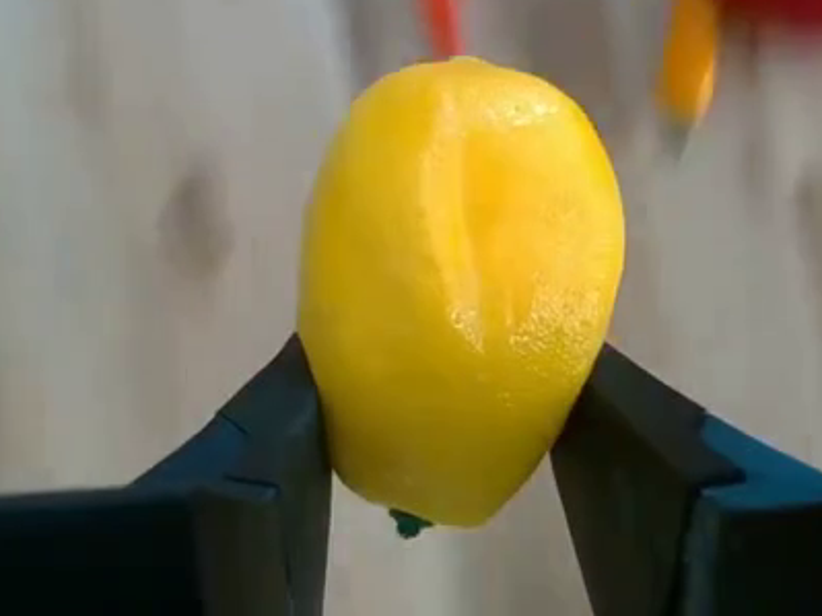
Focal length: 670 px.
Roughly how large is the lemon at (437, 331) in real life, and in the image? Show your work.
Real size ~ 6.1 cm
Edge pixels: (386, 505), (516, 71)
Size in pixels = sqrt((516 - 386)**2 + (505 - 71)**2) = 453 px
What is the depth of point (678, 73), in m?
0.213
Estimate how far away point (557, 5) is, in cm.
22.1
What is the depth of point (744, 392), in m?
0.218
